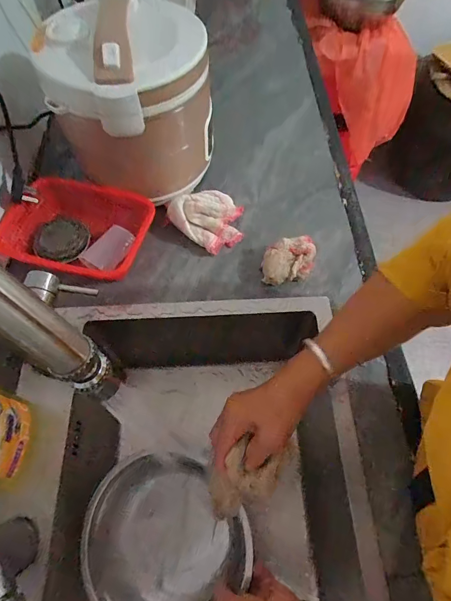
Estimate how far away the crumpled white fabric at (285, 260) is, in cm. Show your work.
Edges: (261, 261), (314, 261)
True size ≈ 8.0 cm
Size in pixels = 314 - 261 = 53 px
Focal length ≈ 360 px
Depth = focal length × true size / size in pixels = 360 × 8.0 / 53 = 54.3 cm
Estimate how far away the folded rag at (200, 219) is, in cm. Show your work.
Edges: (166, 212), (242, 212)
True size ≈ 12.0 cm
Size in pixels = 242 - 166 = 76 px
Depth = focal length × true size / size in pixels = 360 × 12.0 / 76 = 56.8 cm
